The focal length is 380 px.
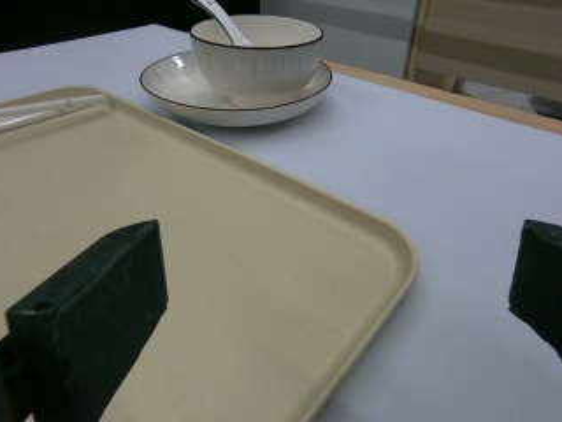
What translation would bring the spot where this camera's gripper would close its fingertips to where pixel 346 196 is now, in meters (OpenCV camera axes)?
(0.029, -0.016, 0.144)

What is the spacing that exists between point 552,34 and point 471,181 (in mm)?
1134

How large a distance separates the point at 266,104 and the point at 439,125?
15.9 centimetres

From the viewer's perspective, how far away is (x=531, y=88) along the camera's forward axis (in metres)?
1.166

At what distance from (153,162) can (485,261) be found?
0.231 m

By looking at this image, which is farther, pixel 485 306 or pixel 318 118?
pixel 318 118

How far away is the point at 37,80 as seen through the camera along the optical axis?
428mm

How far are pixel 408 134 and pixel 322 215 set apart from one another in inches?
5.60

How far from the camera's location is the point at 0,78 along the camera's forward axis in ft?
1.408

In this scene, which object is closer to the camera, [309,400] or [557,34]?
[309,400]

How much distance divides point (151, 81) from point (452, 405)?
34.6 cm

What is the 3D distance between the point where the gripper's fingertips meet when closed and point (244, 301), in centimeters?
9.0

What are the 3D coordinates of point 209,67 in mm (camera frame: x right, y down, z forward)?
(-57, -116, 312)

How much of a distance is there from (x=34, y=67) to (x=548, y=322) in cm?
54.6

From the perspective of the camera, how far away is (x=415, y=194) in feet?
0.844

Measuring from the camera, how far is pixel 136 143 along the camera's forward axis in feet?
1.015

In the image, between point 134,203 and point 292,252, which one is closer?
point 292,252

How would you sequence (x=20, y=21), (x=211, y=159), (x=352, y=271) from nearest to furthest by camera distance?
(x=352, y=271) → (x=211, y=159) → (x=20, y=21)

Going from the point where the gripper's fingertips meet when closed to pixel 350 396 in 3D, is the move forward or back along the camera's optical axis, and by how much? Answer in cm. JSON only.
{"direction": "forward", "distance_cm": 3.9}

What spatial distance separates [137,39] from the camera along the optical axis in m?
0.563

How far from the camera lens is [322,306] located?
0.183m

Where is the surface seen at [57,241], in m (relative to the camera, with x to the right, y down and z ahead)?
(-0.126, 0.017, 0.222)

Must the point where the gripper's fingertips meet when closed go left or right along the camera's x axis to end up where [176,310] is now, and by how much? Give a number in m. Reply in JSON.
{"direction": "left", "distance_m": 0.065}

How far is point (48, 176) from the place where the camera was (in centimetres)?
27.4

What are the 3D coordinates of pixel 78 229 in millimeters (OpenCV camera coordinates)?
(-118, 11, 230)

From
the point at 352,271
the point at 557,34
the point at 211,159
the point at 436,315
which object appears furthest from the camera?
the point at 557,34

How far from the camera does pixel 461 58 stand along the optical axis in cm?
126.8
